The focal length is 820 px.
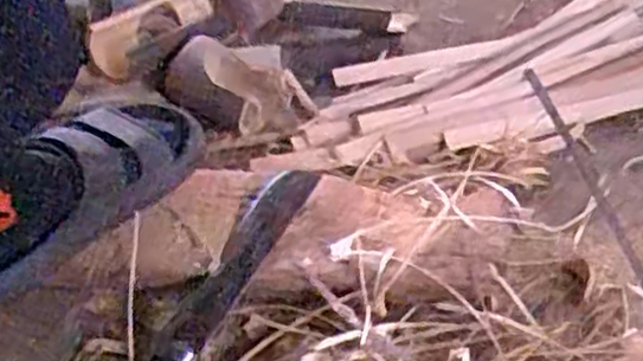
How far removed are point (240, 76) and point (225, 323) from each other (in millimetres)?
300

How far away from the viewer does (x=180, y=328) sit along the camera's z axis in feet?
2.297

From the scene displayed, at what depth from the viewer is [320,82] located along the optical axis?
37.25 inches

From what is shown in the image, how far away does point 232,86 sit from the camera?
874 millimetres

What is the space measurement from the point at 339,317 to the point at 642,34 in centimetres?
52.6

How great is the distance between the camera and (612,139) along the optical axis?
34.62 inches

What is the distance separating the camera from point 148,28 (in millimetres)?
929

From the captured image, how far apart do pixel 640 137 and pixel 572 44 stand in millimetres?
137

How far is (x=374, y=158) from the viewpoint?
82.9 centimetres

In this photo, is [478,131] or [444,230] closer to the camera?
[444,230]

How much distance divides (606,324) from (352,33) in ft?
1.528

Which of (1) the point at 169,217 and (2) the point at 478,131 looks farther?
(2) the point at 478,131

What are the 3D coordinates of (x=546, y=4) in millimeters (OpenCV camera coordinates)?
(287, -225, 1042)

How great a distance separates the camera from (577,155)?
0.841 metres

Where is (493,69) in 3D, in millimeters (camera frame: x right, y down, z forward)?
(189, -123, 900)

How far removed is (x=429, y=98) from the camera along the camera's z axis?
895 millimetres

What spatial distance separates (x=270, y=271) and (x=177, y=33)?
0.331 m

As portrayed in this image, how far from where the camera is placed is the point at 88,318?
0.719 m

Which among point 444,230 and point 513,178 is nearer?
point 444,230

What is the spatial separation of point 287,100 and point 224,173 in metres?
0.156

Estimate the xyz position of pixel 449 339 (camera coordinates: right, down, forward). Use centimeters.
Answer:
(11.1, 13.8, 70.4)
